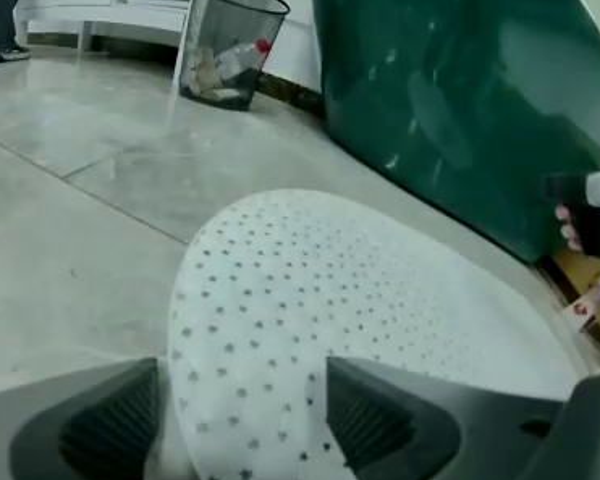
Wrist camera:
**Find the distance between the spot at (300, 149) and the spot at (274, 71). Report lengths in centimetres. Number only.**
52.2

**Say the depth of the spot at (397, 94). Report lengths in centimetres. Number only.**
44.4

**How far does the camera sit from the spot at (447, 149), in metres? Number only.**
0.468

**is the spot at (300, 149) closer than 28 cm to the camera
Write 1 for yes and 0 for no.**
0

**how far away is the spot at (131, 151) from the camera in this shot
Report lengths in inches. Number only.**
8.2

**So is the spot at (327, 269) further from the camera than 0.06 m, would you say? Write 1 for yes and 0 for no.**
1

